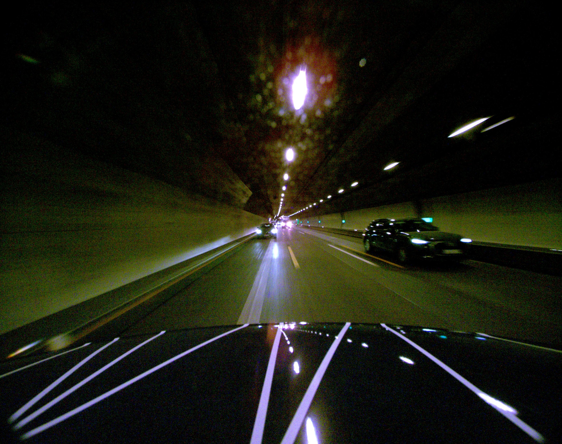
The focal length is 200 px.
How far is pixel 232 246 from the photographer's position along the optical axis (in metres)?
13.6

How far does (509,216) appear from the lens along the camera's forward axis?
32.7ft

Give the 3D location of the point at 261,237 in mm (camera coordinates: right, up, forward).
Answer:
(-1974, -1287, 18502)

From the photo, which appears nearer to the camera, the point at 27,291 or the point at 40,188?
the point at 27,291

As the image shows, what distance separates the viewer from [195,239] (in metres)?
9.52

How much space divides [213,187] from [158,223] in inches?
191

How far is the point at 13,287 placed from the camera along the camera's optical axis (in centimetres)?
299

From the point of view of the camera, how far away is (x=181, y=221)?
27.7 feet

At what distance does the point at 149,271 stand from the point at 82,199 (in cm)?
259

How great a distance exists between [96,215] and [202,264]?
4.03 meters

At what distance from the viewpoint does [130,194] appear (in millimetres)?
5462

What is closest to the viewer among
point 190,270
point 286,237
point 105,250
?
point 105,250

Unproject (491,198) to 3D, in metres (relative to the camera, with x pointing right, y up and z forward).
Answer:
(11.36, 1.37, 10.71)

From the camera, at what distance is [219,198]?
42.2 feet

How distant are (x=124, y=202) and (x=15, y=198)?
2.18 metres

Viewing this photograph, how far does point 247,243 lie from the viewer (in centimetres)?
1576

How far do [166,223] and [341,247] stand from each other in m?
9.32

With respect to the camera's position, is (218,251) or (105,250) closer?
(105,250)

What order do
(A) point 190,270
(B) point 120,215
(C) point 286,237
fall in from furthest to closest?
(C) point 286,237 → (A) point 190,270 → (B) point 120,215

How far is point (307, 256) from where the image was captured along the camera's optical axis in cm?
919

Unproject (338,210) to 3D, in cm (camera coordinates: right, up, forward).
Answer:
(1071, 256, 3729)

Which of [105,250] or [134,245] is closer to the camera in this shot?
[105,250]

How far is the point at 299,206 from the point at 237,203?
34.1m
